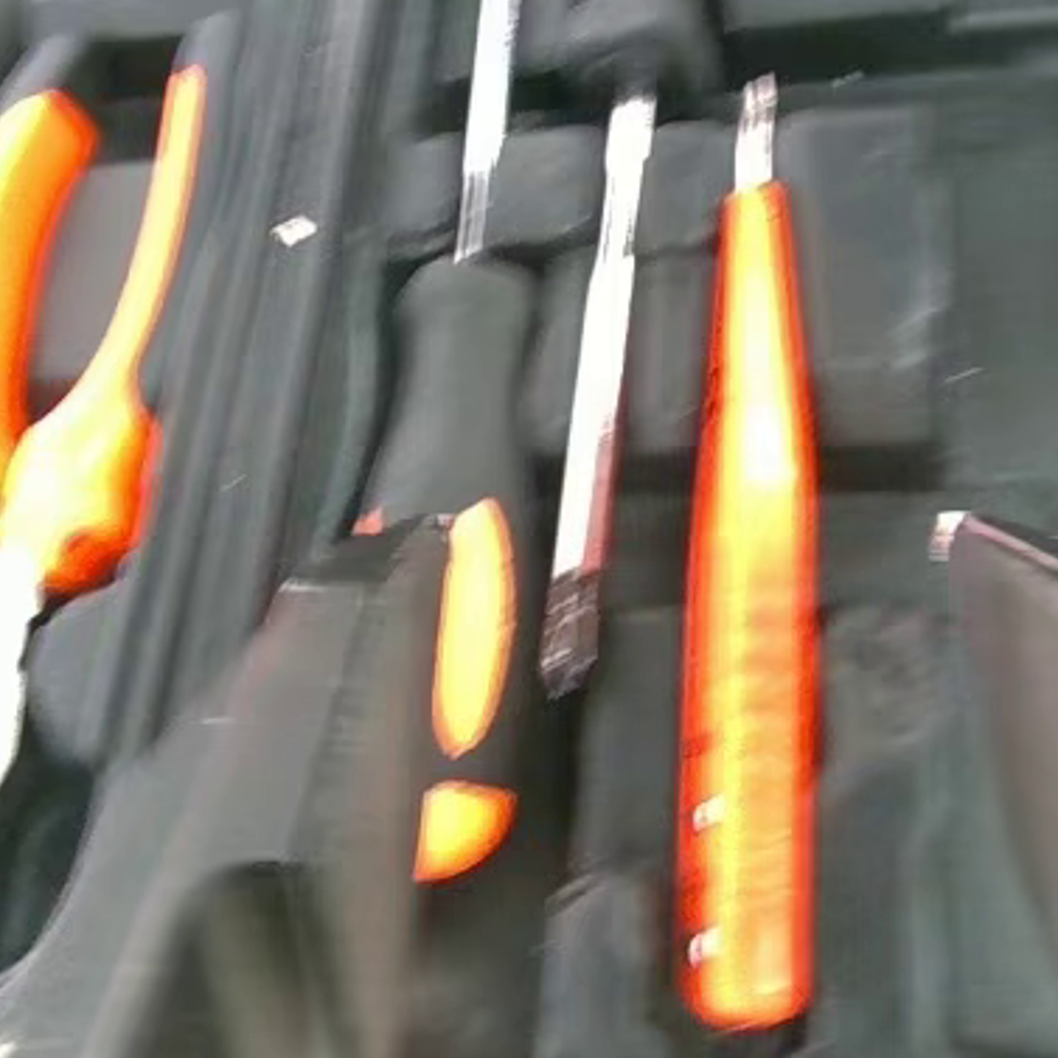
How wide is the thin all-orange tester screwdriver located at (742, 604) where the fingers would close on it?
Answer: 16 mm
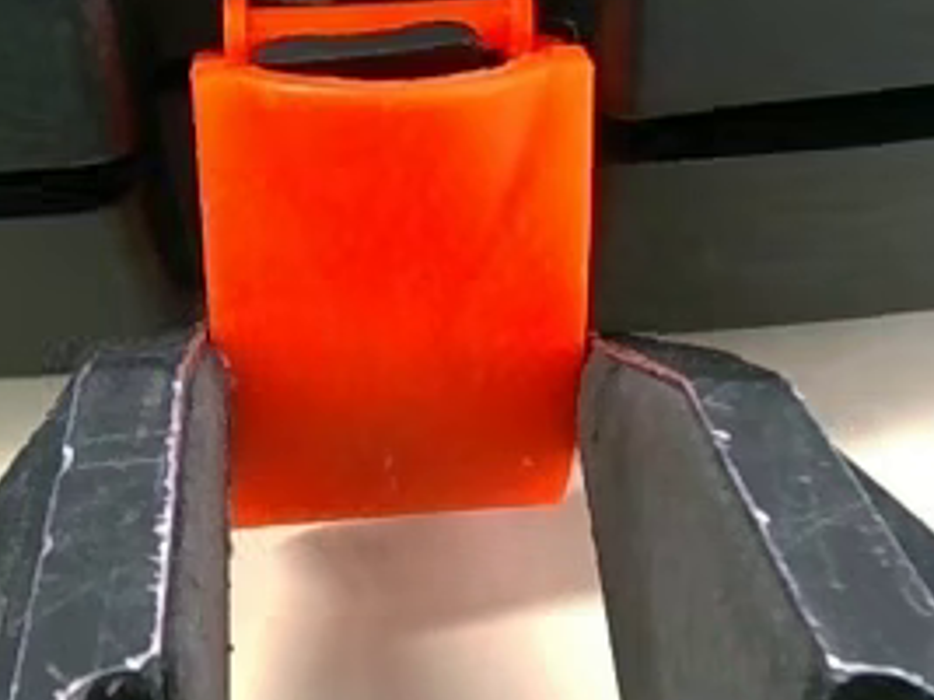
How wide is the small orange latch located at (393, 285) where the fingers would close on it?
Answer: 28 mm
